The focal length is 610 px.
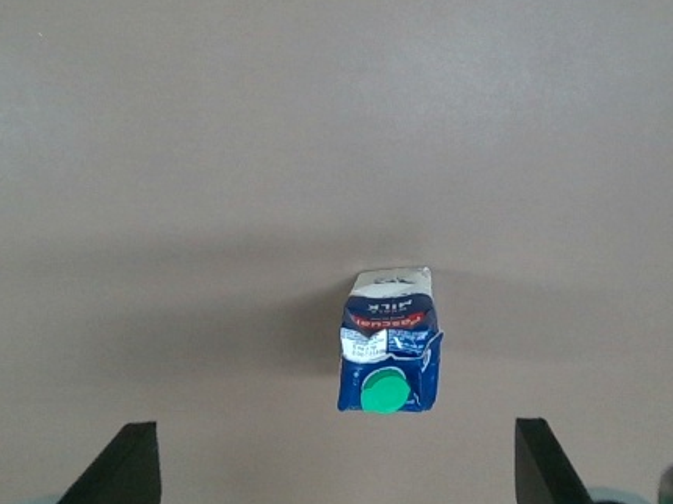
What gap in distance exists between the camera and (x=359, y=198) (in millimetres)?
603

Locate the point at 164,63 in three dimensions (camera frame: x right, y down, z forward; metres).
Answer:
(-0.169, -0.187, 0.594)

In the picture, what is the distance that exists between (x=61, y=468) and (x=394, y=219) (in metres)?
0.449

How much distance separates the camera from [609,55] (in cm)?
55.6

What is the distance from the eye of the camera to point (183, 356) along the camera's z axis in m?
0.650

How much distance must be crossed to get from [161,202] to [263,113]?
137 mm

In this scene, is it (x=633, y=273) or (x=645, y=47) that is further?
(x=633, y=273)

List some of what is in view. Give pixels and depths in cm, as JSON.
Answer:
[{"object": "green cap", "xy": [380, 390], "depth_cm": 42.3}]

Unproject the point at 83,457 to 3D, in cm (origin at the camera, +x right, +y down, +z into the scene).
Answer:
(-27.0, 22.0, 68.1)

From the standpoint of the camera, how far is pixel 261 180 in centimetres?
60.8

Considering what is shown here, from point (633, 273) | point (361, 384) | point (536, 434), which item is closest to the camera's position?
point (536, 434)

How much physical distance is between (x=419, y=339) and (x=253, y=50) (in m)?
0.336

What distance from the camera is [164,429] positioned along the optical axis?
0.667 metres

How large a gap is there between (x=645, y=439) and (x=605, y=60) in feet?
1.294

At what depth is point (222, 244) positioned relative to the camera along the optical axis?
0.624 metres

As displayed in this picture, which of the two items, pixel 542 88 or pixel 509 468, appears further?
pixel 509 468

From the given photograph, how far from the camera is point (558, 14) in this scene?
0.553 meters

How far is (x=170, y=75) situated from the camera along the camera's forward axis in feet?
1.956
